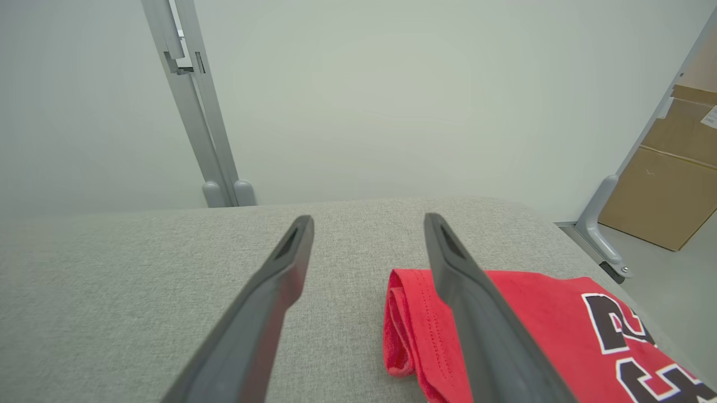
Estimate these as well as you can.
From the lens, point <661, 247> is about 0.850 metres away.
The Euclidean distance from point <251, 32> to point <366, 73> measures 0.208 metres.
Measured from the camera, the farther of point <530, 129> and point <420, 71> is point <530, 129>.
Point <251, 32> sits deeper in the scene than point <462, 304>, by 0.383 metres.
